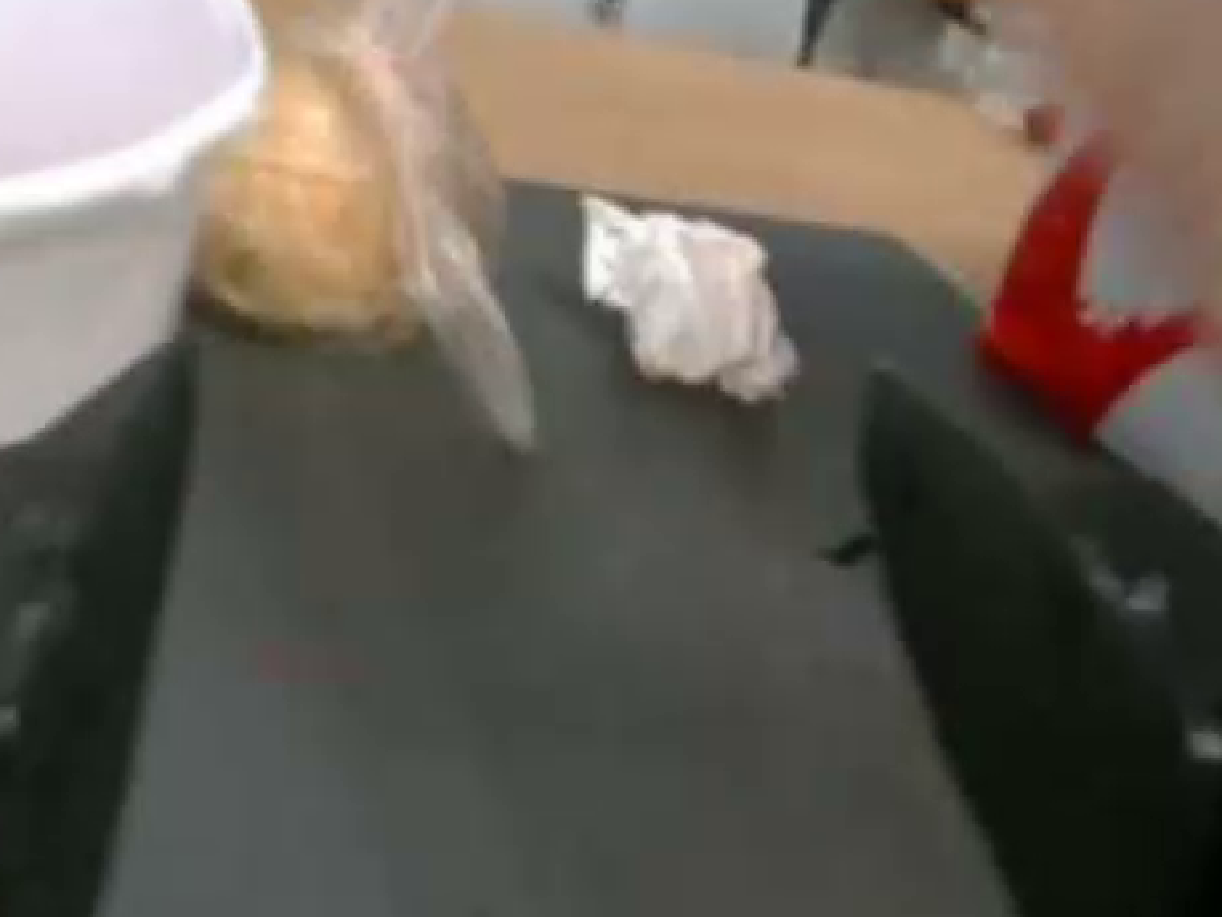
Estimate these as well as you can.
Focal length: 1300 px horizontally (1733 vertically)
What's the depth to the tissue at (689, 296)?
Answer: The tissue at (689, 296) sits about 16.6 inches away.
